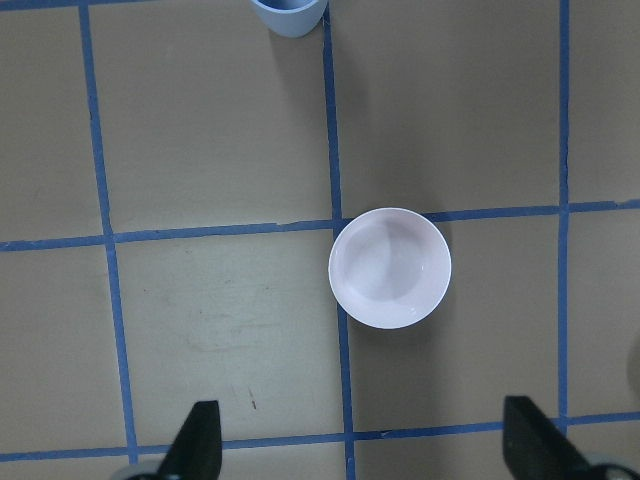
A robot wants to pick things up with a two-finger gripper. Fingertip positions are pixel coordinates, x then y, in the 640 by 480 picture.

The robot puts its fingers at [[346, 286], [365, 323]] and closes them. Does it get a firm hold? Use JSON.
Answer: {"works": false, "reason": "slips"}

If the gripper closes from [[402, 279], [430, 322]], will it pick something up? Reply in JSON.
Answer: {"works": true}

